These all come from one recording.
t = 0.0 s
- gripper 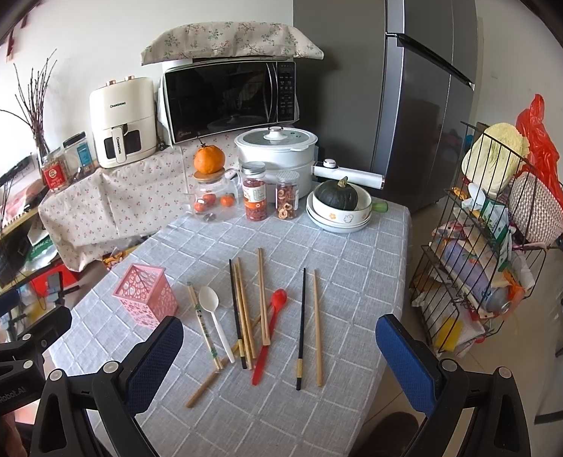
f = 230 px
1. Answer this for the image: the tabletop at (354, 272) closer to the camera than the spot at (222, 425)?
No
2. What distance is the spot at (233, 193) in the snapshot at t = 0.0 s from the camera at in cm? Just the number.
65.3
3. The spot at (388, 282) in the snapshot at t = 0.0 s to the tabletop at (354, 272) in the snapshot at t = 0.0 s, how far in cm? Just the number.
7.7
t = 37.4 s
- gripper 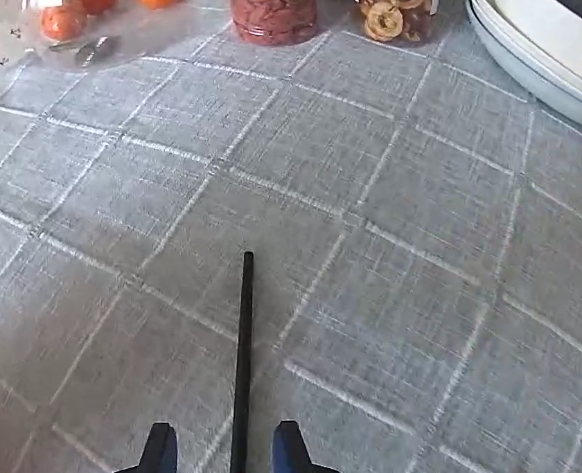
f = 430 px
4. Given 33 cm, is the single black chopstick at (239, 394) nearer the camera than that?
Yes
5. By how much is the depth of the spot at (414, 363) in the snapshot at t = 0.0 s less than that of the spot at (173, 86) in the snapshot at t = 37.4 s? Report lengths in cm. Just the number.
17.9
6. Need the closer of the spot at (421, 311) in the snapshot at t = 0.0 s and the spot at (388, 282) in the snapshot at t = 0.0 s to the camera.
spot at (388, 282) in the snapshot at t = 0.0 s
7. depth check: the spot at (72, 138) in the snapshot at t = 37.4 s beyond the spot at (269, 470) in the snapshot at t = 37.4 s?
Yes
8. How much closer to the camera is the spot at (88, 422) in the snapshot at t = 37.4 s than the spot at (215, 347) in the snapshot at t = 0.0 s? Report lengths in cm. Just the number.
18.7
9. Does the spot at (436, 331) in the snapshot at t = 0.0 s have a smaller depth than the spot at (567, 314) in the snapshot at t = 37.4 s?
No
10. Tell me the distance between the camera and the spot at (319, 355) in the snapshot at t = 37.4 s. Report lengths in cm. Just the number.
16.2
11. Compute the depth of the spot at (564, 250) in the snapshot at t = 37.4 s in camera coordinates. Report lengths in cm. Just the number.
18.5
